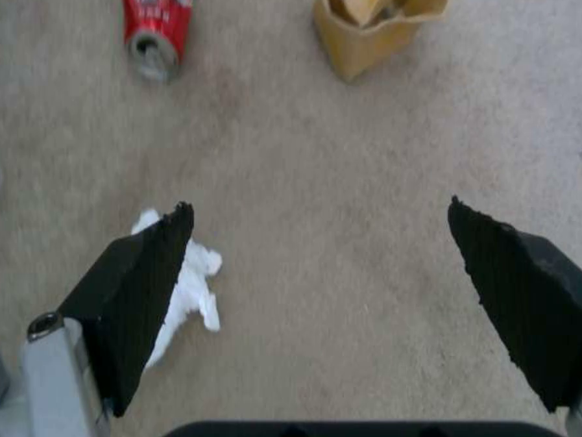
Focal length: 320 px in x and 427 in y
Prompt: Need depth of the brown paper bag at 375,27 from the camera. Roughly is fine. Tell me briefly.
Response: Roughly 35 centimetres.

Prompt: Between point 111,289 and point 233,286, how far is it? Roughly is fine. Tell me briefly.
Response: Approximately 24 centimetres.

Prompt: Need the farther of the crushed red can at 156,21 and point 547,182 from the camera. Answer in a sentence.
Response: Point 547,182 lies farther out.

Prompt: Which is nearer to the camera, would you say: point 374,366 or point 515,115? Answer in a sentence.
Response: I'd say point 374,366.

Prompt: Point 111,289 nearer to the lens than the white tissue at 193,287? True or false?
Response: true

